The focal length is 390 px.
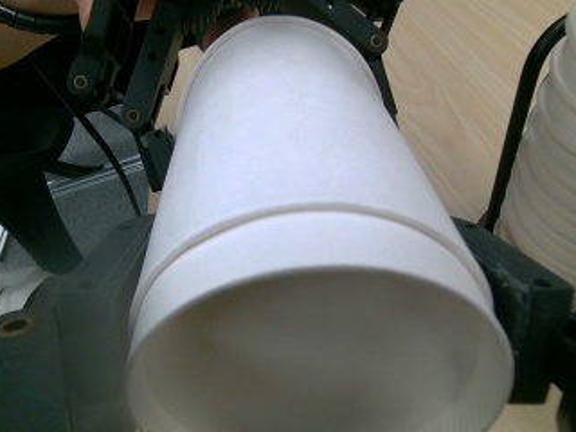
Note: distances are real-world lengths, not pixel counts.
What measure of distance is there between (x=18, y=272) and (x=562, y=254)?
1.565ft

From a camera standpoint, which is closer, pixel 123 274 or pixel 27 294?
pixel 123 274

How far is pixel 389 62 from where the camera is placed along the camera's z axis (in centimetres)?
39.3

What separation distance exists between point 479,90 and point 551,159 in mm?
210

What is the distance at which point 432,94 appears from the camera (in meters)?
0.35

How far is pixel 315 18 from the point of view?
0.504 feet

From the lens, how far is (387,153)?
2.96 inches

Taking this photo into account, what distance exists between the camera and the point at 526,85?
0.17 metres

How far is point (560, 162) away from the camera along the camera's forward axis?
0.16m

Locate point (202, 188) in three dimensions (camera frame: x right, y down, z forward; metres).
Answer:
(-0.015, -0.005, 0.067)

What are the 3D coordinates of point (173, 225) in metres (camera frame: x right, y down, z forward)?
(-0.019, 0.002, 0.065)

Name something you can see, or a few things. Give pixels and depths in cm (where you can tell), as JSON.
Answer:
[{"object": "cup", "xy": [299, 162], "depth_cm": 6.6}, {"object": "black wire holder", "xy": [515, 135]}]

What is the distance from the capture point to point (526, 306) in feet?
0.23

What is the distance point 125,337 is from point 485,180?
0.28 metres

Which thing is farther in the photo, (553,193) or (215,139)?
(553,193)

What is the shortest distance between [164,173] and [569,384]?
0.13 meters

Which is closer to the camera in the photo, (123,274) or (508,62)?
(123,274)

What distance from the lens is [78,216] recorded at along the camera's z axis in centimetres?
122.2
